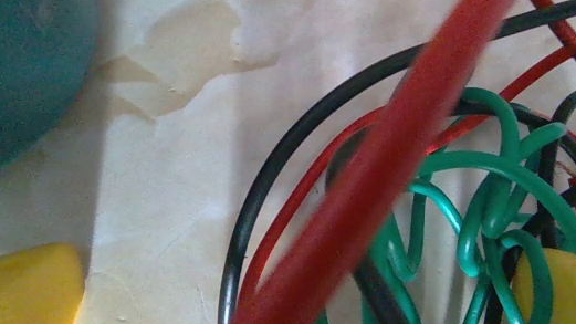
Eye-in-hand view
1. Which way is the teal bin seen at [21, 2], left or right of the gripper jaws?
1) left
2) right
1
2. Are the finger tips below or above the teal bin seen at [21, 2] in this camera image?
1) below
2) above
1
